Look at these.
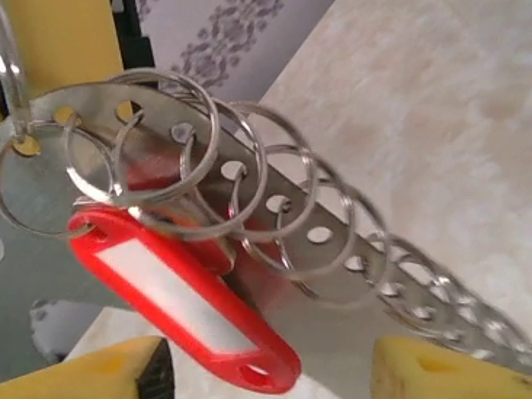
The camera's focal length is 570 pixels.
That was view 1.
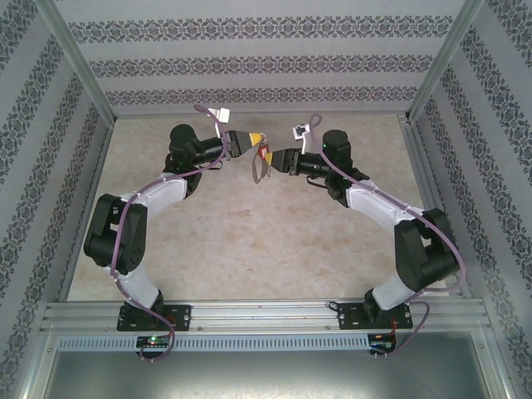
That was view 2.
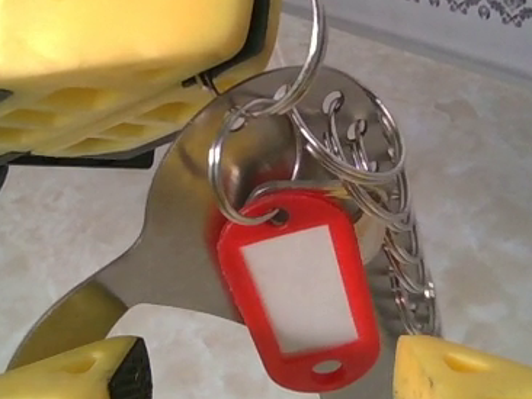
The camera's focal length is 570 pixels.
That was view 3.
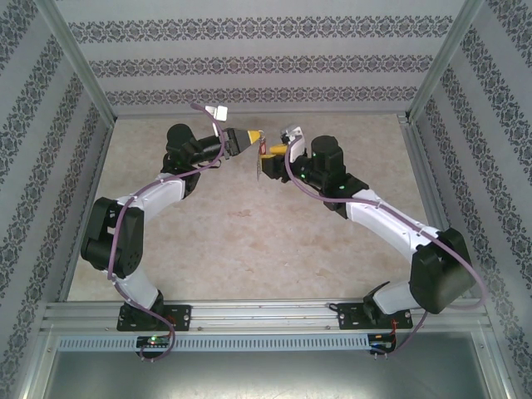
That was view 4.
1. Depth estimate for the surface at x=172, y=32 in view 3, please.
About 0.076 metres
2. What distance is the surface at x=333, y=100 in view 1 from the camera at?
About 0.595 metres
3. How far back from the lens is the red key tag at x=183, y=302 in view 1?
About 0.095 metres
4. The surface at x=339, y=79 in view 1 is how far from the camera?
About 0.611 metres
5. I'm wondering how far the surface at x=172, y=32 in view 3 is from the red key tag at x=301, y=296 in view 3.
About 0.047 metres
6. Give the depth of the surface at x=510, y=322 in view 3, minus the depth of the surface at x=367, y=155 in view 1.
-0.134 metres
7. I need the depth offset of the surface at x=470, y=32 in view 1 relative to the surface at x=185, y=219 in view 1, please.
About 0.402 metres
